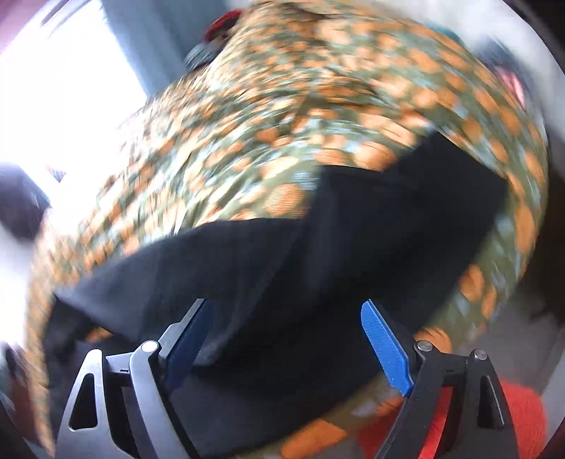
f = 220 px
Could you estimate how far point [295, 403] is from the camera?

Depth: 129 millimetres.

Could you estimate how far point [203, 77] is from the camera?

Depth: 797 millimetres.

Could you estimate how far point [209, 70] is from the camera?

Depth: 784 millimetres.

